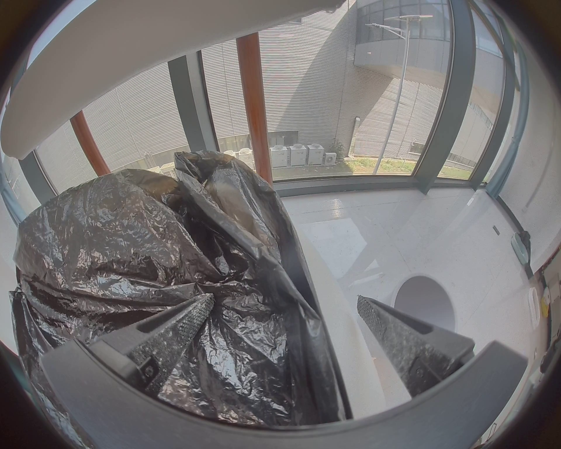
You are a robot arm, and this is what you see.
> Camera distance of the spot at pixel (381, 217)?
72.3 cm.
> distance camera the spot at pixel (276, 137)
62.9 cm.
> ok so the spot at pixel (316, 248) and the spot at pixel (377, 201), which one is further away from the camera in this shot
The spot at pixel (377, 201).
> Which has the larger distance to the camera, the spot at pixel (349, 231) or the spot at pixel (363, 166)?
The spot at pixel (363, 166).
